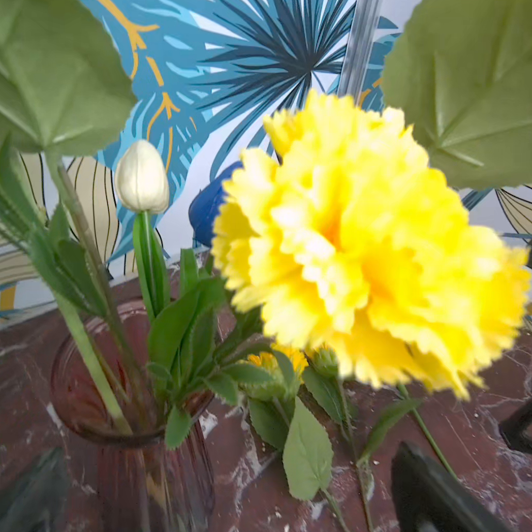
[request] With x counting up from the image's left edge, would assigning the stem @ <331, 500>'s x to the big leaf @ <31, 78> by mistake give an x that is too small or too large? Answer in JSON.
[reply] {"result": "too large"}
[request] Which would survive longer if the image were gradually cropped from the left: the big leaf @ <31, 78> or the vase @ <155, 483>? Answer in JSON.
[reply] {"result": "the vase"}
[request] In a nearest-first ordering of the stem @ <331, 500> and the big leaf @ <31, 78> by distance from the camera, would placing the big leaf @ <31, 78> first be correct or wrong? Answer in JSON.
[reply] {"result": "correct"}
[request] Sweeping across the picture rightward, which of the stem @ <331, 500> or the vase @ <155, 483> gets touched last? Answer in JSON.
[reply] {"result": "the stem"}
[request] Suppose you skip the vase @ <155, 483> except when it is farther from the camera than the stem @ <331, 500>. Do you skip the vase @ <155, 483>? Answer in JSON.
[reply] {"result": "yes"}
